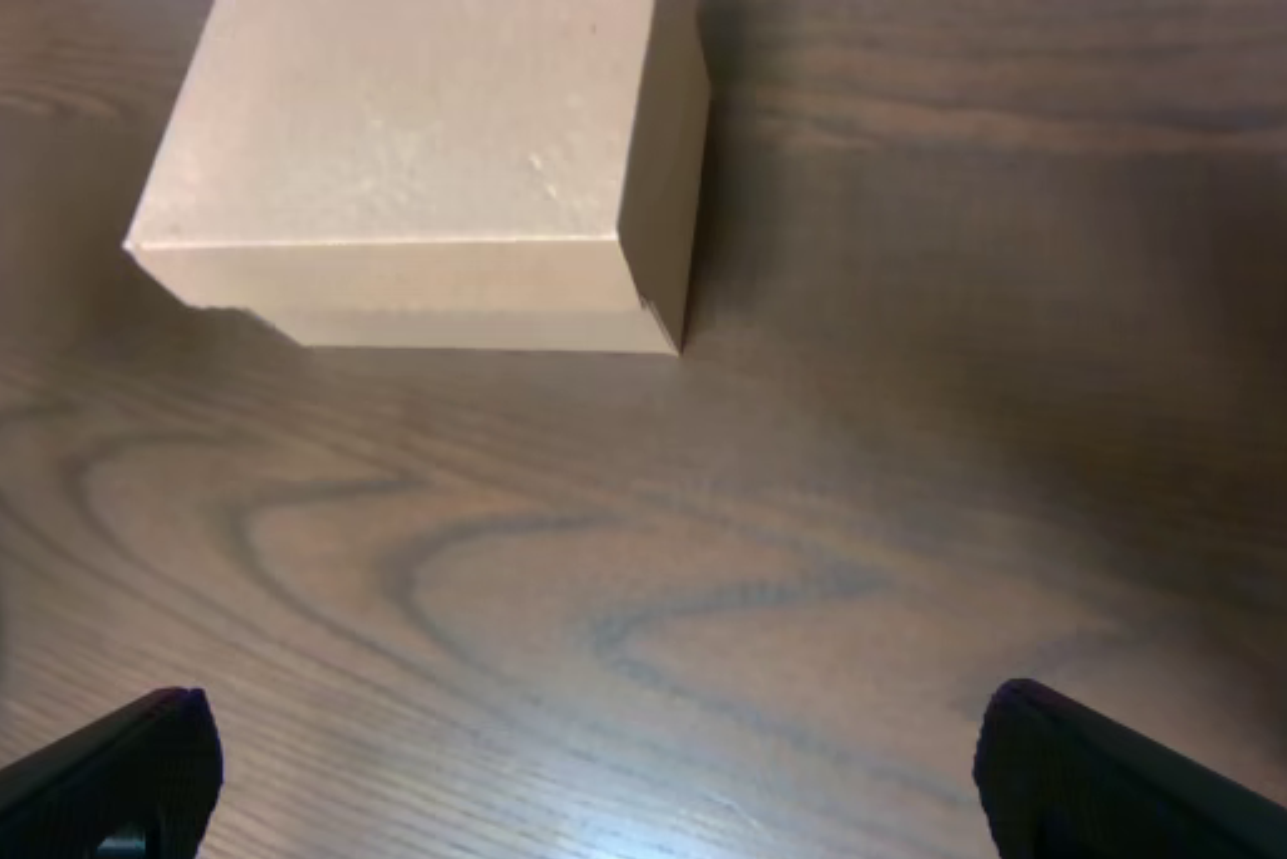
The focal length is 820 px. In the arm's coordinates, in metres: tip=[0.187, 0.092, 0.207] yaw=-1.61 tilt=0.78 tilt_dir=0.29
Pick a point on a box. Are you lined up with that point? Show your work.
Box: at (426, 174)
Going straight down, the gripper lands at: (770, 716)
Error right in the picture ≈ -0.094 m
Error up in the picture ≈ 0.173 m
Picture right, in the arm's axes = (cos(yaw), sin(yaw)) = (cos(-1.61), sin(-1.61)) = (-0.039, -0.999)
Picture up, in the arm's axes = (-sin(yaw), cos(yaw)) = (0.999, -0.039)
Move = error right × picture right + error up × picture up = -0.094 × (-0.039, -0.999) + 0.173 × (0.999, -0.039) = (0.176, 0.087) m
New position = tip + move = (0.187, 0.092) + (0.176, 0.087) = (0.363, 0.179) m
Distance to move = √(0.176² + 0.087²) = 0.196 m
Lined up (within 0.02 m)? 0.196 ≥ 0.02, so no
